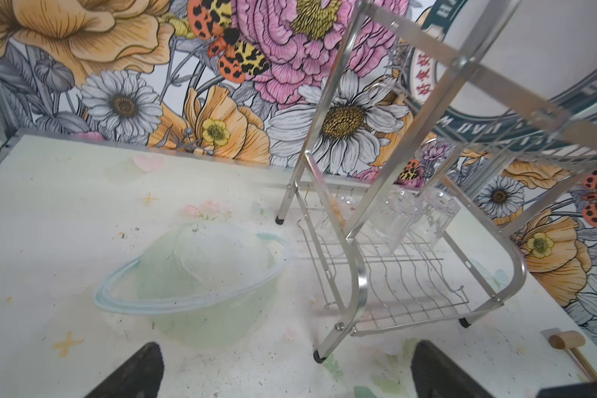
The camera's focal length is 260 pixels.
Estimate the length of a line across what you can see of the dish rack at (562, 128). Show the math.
True size ≈ 41.9 cm
Edge pixels: (332, 66), (519, 289)
Size in the image = √((519 - 332)² + (289 - 66)²) = 291 px
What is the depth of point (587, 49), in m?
0.19
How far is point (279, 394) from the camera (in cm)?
29.9
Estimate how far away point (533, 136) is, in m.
0.22
